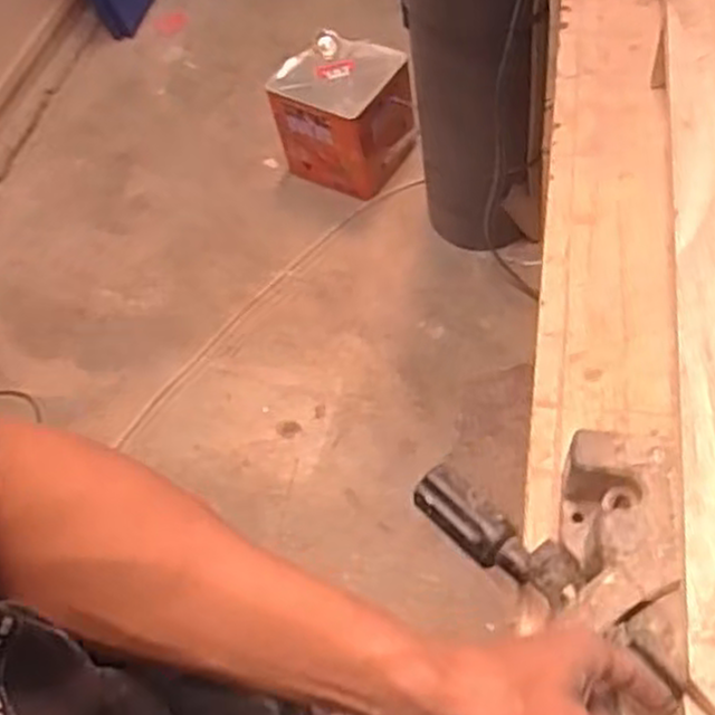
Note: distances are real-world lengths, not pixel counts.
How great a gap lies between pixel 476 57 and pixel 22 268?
1042mm

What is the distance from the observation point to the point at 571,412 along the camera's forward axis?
685 millimetres

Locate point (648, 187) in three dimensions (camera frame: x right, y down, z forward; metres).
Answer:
(0.283, -0.166, 0.789)

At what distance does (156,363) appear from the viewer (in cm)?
170.6

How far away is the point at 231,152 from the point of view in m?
1.940

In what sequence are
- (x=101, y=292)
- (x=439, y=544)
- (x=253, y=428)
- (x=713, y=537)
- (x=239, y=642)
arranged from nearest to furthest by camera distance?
1. (x=239, y=642)
2. (x=713, y=537)
3. (x=439, y=544)
4. (x=253, y=428)
5. (x=101, y=292)

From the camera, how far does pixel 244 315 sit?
1.738 m

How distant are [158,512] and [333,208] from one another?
146.8cm

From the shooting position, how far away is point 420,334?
1672 mm

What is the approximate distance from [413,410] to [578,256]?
862 mm

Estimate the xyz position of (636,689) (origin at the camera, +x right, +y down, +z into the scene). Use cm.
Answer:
(16.0, 18.7, 48.9)

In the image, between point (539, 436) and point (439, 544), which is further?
point (439, 544)

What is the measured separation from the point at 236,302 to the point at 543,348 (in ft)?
3.646

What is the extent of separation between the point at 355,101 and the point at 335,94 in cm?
5.0

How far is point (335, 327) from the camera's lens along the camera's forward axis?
1.702 m

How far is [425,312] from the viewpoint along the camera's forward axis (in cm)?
169.5

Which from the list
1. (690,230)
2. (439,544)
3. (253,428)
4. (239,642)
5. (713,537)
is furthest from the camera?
(253,428)

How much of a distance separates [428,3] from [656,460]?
1034 mm

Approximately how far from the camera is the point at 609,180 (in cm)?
80.3

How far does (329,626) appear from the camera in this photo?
1.368ft

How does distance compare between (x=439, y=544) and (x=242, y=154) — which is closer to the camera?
(x=439, y=544)

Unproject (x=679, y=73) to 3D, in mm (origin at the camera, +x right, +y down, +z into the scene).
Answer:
(299, -263, 739)

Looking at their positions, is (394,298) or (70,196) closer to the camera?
(394,298)
